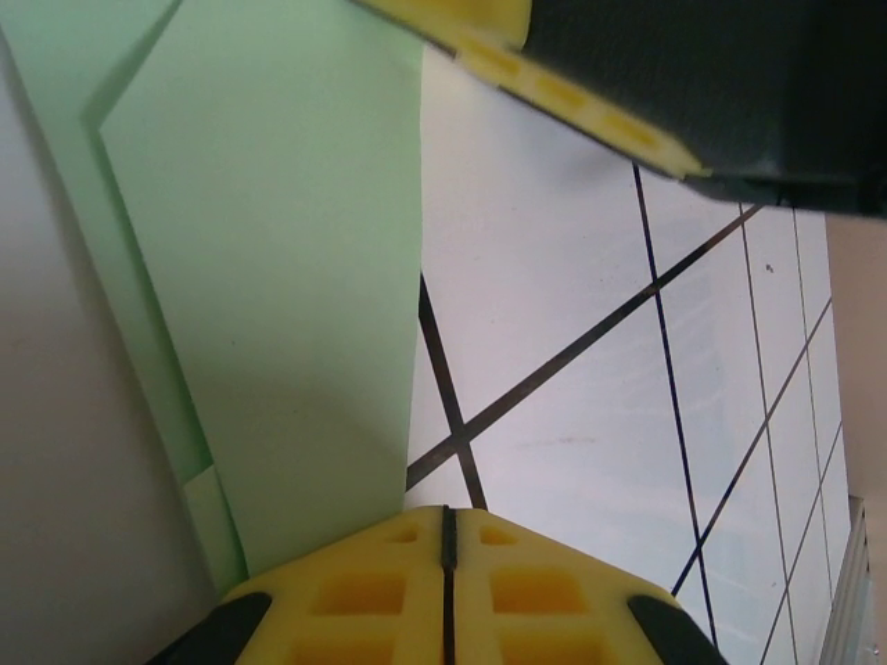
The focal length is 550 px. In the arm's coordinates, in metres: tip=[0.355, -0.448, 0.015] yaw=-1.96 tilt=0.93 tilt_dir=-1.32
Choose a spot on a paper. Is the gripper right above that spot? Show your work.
Paper: pixel (277, 277)
Spot straight below the gripper: (416, 525)
Error right in the picture: about -0.028 m
Error up in the picture: about 0.042 m
Picture right, in the arm's axes = (cos(yaw), sin(yaw)) = (cos(-1.96), sin(-1.96)) = (-0.379, -0.925)
Picture up, in the arm's axes = (-sin(yaw), cos(yaw)) = (0.925, -0.379)
Move = error right * picture right + error up * picture up = -0.028 * (-0.379, -0.925) + 0.042 * (0.925, -0.379) = (0.049, 0.010) m
Goal = tip + move = (0.355, -0.448) + (0.049, 0.010) = (0.404, -0.438) m
Length of the move = sqrt(0.049^2 + 0.010^2) = 0.050 m
Lined up (within 0.02 m)? 0.050 >= 0.02, so no
